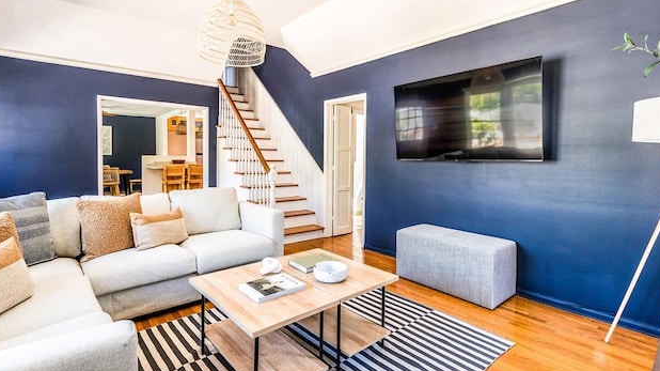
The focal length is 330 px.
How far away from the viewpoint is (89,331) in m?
1.08

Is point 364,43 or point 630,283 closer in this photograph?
point 630,283

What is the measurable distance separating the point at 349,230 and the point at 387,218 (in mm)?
1276

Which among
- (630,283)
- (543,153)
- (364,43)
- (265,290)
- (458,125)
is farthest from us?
(364,43)

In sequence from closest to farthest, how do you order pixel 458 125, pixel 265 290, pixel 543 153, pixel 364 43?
pixel 265 290, pixel 543 153, pixel 458 125, pixel 364 43

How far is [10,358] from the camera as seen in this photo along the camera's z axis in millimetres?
932

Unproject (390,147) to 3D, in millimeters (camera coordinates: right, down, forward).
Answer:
(724, -461, 3970)

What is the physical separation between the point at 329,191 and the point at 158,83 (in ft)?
9.77

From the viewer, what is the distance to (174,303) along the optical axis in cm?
255

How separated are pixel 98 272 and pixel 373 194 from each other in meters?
2.94

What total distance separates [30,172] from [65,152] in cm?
42

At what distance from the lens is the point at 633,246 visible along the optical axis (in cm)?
233

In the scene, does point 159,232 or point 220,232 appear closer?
point 159,232

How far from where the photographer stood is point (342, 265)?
2.10m

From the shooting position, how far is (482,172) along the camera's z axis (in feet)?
10.2

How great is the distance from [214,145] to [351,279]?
167 inches

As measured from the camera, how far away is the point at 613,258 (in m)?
2.42

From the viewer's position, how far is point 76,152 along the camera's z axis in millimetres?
4299

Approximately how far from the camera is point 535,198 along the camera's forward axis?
9.12ft

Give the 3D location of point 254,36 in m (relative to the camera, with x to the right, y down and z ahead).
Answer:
(-0.56, -1.10, 2.46)

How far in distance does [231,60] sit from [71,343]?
8.64 feet

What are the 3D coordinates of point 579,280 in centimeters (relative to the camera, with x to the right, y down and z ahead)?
(194, 74, 258)

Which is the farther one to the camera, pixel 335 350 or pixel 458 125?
pixel 458 125
